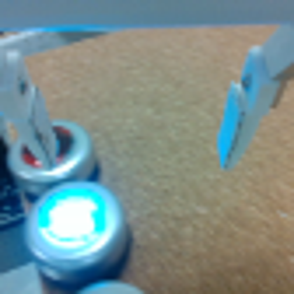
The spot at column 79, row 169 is 3.0 centimetres above the table.
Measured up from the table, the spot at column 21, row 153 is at 3.9 centimetres.
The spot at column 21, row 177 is 3.3 centimetres above the table.
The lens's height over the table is 24.5 centimetres.
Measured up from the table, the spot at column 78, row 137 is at 3.8 centimetres.
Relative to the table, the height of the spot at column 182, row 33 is 0.0 centimetres.
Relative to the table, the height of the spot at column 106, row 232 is 3.7 centimetres.
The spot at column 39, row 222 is 4.3 centimetres above the table.
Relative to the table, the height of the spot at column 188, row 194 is 0.0 centimetres.
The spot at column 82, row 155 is 3.5 centimetres above the table.
